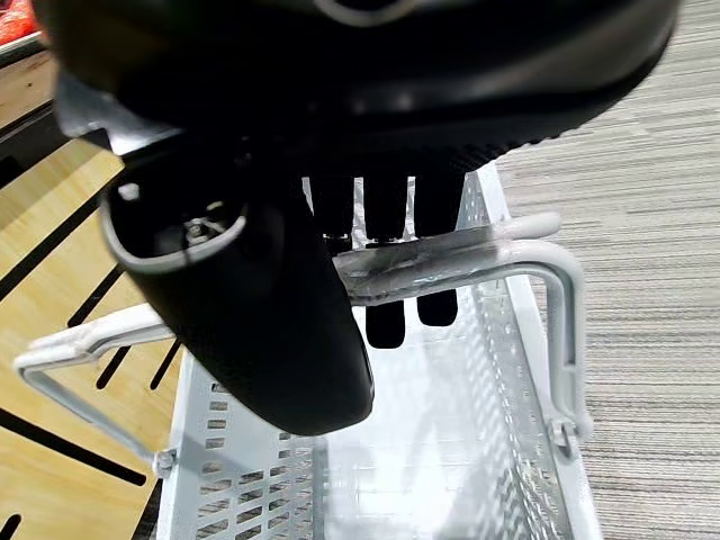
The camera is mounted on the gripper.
How far back is the spot at x=497, y=413 relative to the spot at x=386, y=254, as seen by the camera? Reply in plain English.
How much farther the spot at x=497, y=413 is than the spot at x=386, y=254 from the camera: 27.4 centimeters.
How far does the spot at x=365, y=176 lie from the point of view of this shot? Reply in plain English.
Seen from the camera, the spot at x=365, y=176 lies at a depth of 7.7 centimeters.
If I'm looking through this camera, how far away is the spot at x=471, y=245? Reply in plain English.
The spot at x=471, y=245 appears at a camera distance of 9.3 centimeters.
how far away is the spot at x=696, y=242 from the camera in this shot
Reply in plain English.
The spot at x=696, y=242 has a depth from the camera of 74.3 centimeters.
What's the distance to the spot at x=467, y=252 from the camera position? Reply in plain English.
The spot at x=467, y=252 lies at roughly 9.1 centimeters from the camera.
